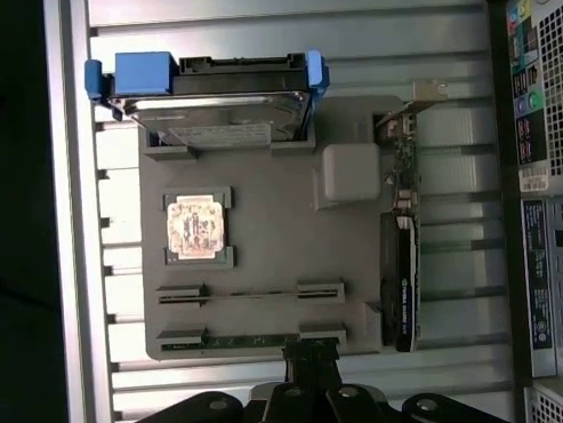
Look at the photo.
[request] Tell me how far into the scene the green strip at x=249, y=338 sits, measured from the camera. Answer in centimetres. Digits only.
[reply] 36.3
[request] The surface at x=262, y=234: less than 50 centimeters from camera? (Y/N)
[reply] Y.
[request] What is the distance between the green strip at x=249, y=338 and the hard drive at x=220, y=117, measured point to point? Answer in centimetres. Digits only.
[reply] 19.5
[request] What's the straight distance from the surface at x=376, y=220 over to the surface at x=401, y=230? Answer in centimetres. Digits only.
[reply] 7.1
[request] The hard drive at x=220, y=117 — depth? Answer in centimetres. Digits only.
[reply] 24.4
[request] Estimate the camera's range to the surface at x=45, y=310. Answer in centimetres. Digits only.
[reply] 118.4
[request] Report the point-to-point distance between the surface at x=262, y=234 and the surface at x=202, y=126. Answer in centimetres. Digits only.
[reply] 12.4
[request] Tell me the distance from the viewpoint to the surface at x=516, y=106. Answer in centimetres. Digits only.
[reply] 35.1
